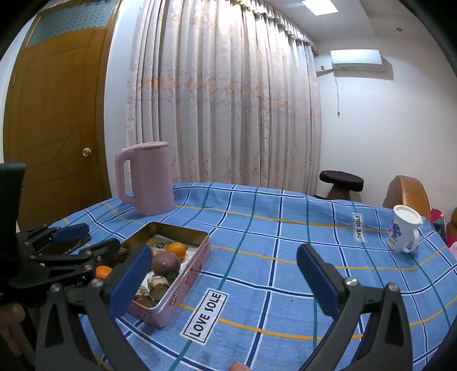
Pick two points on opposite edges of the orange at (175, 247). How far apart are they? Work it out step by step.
Actual size ~ 3.7 cm
Endpoints: (169, 243), (185, 254)
Size in pixels = sqrt((185 - 169)**2 + (254 - 243)**2) = 19 px
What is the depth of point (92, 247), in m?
0.130
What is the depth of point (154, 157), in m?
0.470
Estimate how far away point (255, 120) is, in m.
1.433
